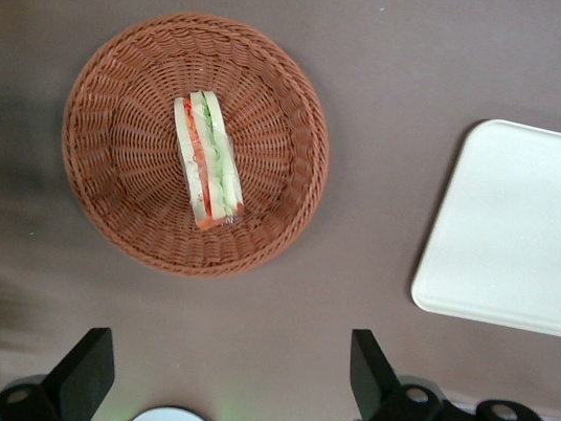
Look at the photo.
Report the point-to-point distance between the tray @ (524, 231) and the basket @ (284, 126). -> That's roughly 34 cm.
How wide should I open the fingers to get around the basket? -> Probably around 29 cm.
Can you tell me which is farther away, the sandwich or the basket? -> That would be the basket.
